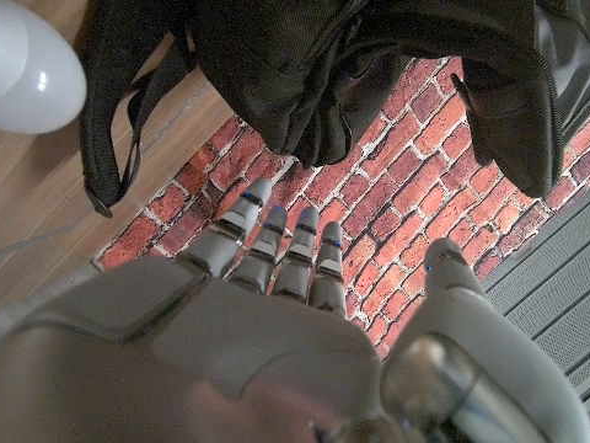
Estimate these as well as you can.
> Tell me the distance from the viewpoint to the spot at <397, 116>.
698 mm.
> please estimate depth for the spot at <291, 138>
271 mm.
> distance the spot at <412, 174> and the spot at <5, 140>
741 mm.
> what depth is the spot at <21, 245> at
409 mm.
